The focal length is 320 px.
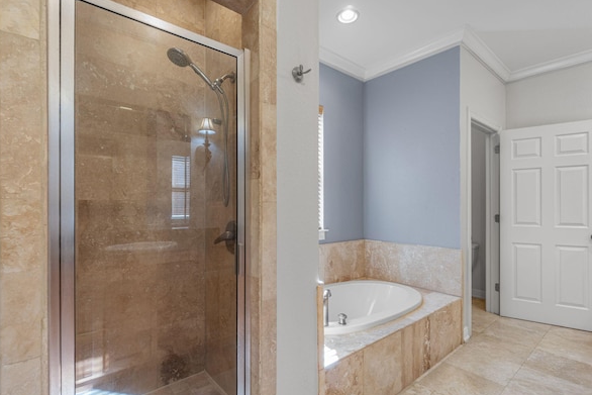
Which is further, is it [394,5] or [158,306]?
[394,5]

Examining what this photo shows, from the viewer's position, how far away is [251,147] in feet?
4.41

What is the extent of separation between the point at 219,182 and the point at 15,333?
0.85 m

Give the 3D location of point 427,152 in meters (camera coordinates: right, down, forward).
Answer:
(1.21, -0.42, 2.89)

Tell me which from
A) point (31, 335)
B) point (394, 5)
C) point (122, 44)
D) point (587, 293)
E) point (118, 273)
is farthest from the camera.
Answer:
point (587, 293)

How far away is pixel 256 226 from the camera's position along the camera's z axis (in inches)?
51.7

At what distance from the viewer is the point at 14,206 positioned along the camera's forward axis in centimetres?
82

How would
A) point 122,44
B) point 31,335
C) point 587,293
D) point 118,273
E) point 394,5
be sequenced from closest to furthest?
point 31,335 < point 122,44 < point 118,273 < point 394,5 < point 587,293

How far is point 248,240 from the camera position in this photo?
136 cm

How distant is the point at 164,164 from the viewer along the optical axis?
5.16 feet

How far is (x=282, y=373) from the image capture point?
1348 mm

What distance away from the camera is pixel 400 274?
3.04 m

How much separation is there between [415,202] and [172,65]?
2.37m

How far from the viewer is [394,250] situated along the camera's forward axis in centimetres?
310

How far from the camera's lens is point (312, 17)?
1.49 m

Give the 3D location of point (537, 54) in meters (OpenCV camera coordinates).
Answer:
(2.31, -1.37, 3.01)

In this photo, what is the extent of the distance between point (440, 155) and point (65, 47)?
2699 millimetres

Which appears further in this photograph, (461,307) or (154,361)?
(461,307)

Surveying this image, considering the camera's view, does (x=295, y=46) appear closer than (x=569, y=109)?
Yes

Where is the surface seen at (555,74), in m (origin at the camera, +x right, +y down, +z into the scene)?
(2.65, -1.26, 3.22)

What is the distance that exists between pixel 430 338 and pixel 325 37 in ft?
8.43

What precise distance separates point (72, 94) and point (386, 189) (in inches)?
108

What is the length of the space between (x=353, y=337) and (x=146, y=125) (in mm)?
1633
